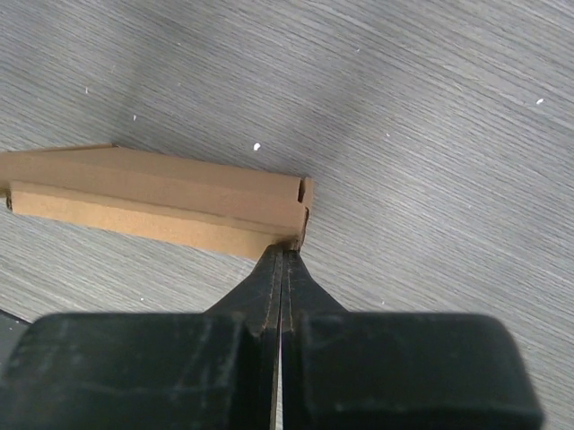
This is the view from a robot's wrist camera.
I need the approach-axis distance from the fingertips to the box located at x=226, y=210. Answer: 0.01 m or so.
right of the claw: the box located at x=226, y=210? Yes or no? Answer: no
